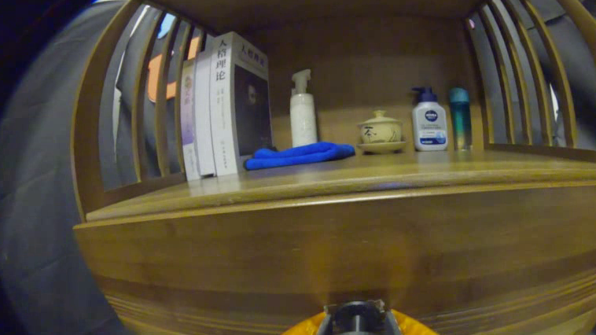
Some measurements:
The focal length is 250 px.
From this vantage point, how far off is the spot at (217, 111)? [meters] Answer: About 0.356 m
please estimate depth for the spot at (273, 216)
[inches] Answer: About 4.9 in
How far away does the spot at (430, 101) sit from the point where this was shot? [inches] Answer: About 15.5 in
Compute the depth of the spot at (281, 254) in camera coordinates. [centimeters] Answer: About 12.5 cm
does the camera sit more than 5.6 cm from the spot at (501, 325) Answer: Yes
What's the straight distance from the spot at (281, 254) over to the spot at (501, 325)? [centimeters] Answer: About 16.0 cm
